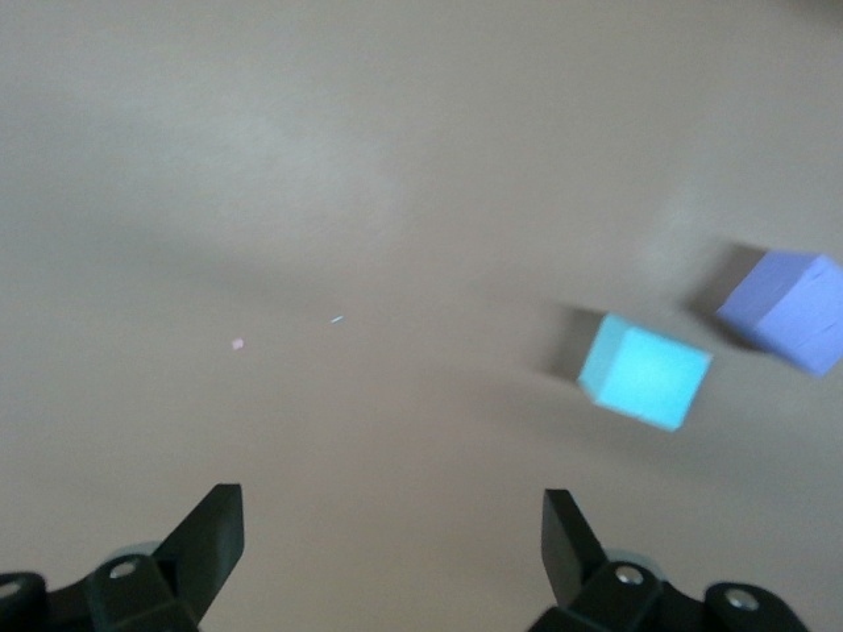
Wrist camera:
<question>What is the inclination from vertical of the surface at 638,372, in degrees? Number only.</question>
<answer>89</answer>
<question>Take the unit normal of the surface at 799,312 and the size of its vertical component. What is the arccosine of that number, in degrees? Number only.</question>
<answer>2</answer>
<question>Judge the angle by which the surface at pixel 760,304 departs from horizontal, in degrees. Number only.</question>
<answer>89</answer>
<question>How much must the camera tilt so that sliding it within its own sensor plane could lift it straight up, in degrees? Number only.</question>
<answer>79</answer>
